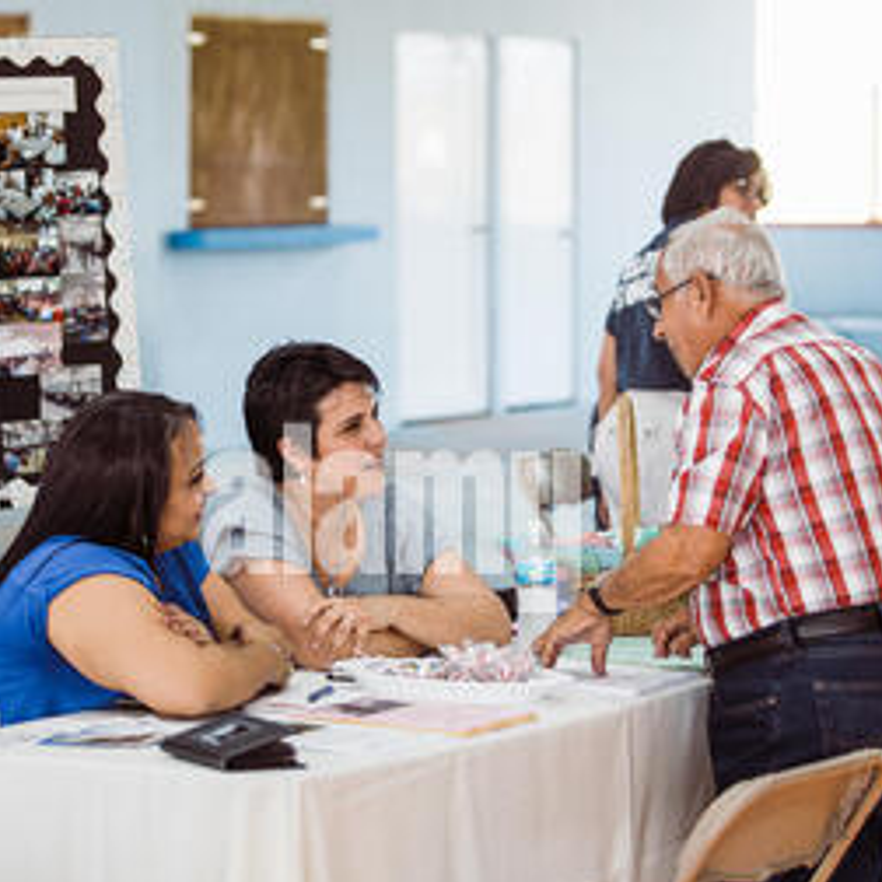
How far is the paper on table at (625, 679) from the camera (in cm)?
352.5
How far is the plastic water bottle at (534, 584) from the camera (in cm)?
388.3
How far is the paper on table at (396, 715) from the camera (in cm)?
323.8
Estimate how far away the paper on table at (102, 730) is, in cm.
316.8
